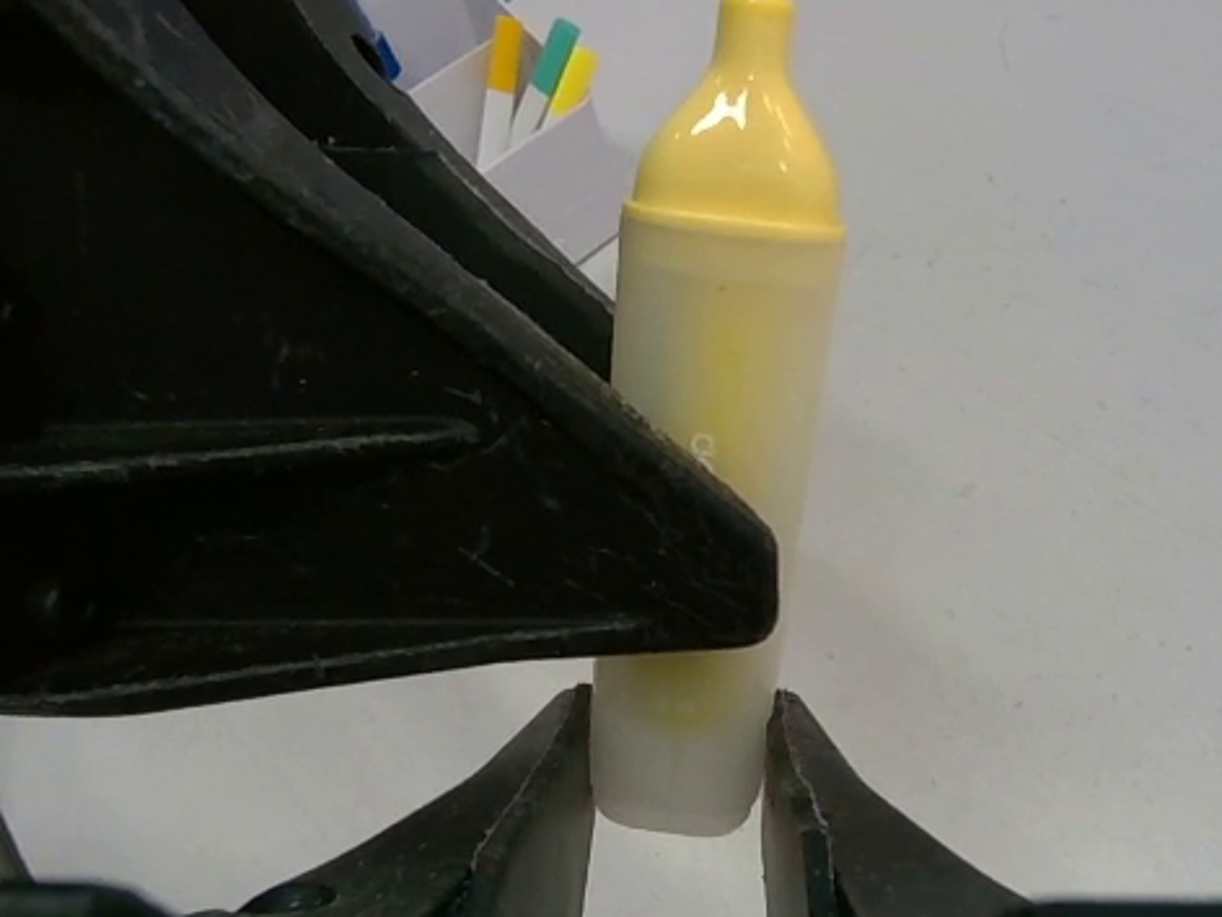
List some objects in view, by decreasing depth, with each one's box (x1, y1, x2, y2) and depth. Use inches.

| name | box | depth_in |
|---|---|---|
| yellow marker cap | [487, 13, 523, 93] | 17.8 |
| yellow marker cap | [549, 44, 598, 117] | 17.6 |
| green marker | [510, 18, 580, 148] | 17.3 |

